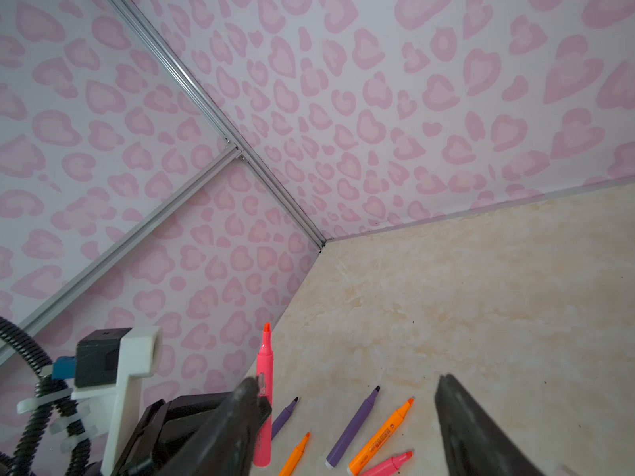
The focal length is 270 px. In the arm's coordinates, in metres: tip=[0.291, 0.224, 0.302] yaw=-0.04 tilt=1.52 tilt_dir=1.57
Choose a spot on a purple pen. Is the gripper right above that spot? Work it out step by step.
Purple pen: pixel (333, 458)
Going straight down, the gripper lands: below the picture
Gap right in the picture ≈ -0.221 m
Gap up in the picture ≈ 0.122 m
Picture right, in the arm's axes = (cos(yaw), sin(yaw)) = (cos(-0.04), sin(-0.04)) = (0.999, -0.040)
Picture up, in the arm's axes = (-sin(yaw), cos(yaw)) = (0.040, 0.999)
Move = gap right * picture right + gap up * picture up = -0.221 * (0.999, -0.040) + 0.122 * (0.040, 0.999) = (-0.216, 0.131) m
Goal = tip + move = (0.291, 0.224) + (-0.216, 0.131) = (0.075, 0.355) m
Distance to move = sqrt((-0.216)^2 + 0.131^2) = 0.253 m
Lined up (within 0.02 m)? 0.253 >= 0.02, so no
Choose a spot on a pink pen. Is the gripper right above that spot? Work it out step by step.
Pink pen: pixel (264, 362)
Going straight down, the gripper lands: below the picture
Gap right in the picture ≈ -0.127 m
Gap up in the picture ≈ 0.096 m
Picture right, in the arm's axes = (cos(yaw), sin(yaw)) = (cos(-0.04), sin(-0.04)) = (0.999, -0.040)
Picture up, in the arm's axes = (-sin(yaw), cos(yaw)) = (0.040, 0.999)
Move = gap right * picture right + gap up * picture up = -0.127 * (0.999, -0.040) + 0.096 * (0.040, 0.999) = (-0.123, 0.101) m
Goal = tip + move = (0.291, 0.224) + (-0.123, 0.101) = (0.168, 0.325) m
Distance to move = sqrt((-0.123)^2 + 0.101^2) = 0.159 m
Lined up (within 0.02 m)? 0.159 >= 0.02, so no
